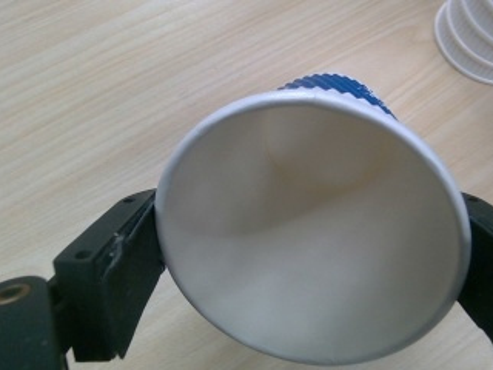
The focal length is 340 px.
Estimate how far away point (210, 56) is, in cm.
22.6
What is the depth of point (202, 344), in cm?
17.8
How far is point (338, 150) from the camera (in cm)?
12.0
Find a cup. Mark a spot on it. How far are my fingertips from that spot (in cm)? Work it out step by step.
Where the fingertips would meet: pixel (292, 207), depth ≈ 11.4 cm
Cup: pixel (315, 224), depth ≈ 11.3 cm
Ahead = object depth − fingertip depth = 11.3 − 11.4 = -0.1 cm
Right of the fingertips ≈ 0.8 cm
Down from the fingertips ≈ 0.6 cm
Total distance = √(ahead² + right² + down²) = √((-0.1)² + 0.8² + 0.6²) = 1.0 cm
